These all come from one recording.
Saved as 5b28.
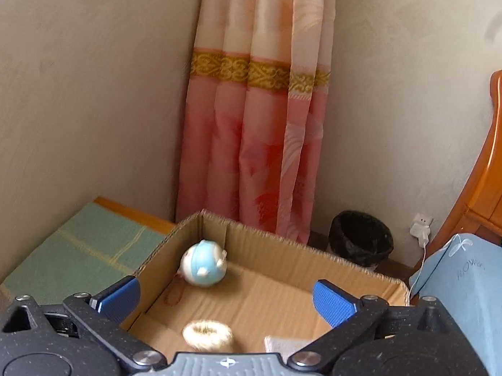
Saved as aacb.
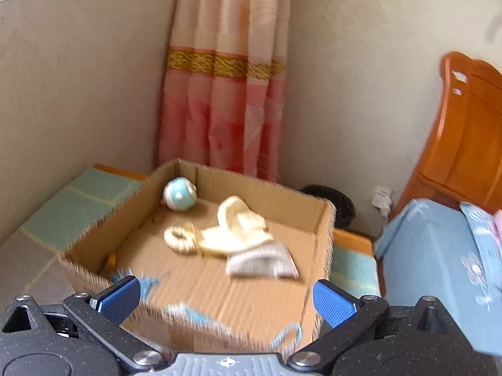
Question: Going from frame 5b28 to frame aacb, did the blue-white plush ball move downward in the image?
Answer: No

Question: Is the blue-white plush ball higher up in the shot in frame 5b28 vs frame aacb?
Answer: No

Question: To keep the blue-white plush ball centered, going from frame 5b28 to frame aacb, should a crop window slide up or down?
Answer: Up

